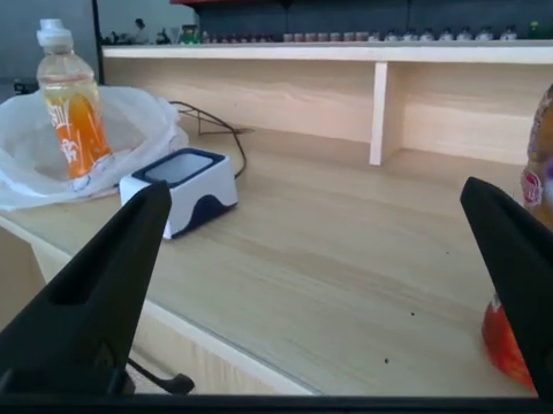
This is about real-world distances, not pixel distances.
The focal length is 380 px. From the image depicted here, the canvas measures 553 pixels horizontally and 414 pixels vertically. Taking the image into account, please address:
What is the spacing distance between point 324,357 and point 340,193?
0.907 ft

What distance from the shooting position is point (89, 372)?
0.221 ft

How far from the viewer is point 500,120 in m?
0.548

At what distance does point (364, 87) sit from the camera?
0.667 metres

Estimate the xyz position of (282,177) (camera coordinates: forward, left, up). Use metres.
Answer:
(0.583, -0.009, 0.044)

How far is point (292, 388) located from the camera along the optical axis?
0.847ft

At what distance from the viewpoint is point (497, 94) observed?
536 millimetres

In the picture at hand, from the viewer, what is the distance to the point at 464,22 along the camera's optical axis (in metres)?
1.792

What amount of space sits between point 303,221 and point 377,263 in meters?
0.115

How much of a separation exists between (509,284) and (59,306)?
3.99 inches

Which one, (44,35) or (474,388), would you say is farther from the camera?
(44,35)

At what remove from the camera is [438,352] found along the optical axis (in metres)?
0.271

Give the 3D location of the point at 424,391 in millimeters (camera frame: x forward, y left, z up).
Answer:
(244, -97, -121)

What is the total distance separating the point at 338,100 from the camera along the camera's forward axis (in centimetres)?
71.2

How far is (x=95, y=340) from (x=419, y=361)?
0.250 m

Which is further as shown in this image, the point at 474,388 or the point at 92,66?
the point at 92,66

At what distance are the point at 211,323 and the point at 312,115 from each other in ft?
1.769

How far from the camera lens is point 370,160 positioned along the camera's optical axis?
0.605 meters

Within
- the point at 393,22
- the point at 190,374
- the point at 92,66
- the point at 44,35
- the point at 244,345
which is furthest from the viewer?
the point at 393,22

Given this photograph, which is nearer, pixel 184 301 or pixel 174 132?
pixel 184 301

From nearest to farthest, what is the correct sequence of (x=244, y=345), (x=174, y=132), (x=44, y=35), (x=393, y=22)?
(x=244, y=345), (x=44, y=35), (x=174, y=132), (x=393, y=22)

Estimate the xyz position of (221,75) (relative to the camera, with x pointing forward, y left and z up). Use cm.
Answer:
(86.4, 12.5, 29.8)

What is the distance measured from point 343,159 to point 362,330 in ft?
1.256
